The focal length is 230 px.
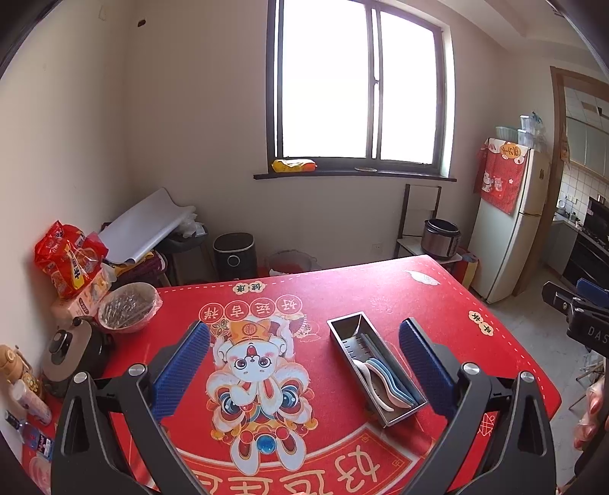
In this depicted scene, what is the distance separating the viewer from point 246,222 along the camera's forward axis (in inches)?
54.35

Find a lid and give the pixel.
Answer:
[72, 354]

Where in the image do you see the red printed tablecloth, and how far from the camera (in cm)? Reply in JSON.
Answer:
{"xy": [343, 289], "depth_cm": 69.6}

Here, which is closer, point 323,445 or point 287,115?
point 323,445

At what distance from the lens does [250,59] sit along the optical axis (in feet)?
3.103

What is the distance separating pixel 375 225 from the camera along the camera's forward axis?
1603mm

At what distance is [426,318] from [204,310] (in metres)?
0.623

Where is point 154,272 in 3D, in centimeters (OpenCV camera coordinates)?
(-60.1, 7.8, 81.5)

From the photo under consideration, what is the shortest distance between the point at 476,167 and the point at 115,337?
8.272 feet

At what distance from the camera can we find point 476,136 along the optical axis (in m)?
1.403

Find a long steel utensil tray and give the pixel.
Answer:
(345, 337)

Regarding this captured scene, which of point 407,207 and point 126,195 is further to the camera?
point 407,207

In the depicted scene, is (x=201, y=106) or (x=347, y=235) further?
(x=347, y=235)

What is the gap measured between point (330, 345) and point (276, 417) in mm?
216

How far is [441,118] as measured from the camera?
1429 millimetres

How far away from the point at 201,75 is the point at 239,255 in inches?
41.50

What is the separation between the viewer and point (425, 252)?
1477 millimetres

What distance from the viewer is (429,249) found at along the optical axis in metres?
1.422

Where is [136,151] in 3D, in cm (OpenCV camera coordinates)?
(-96.2, -59.1, 101.7)

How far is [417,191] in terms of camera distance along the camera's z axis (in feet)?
5.085
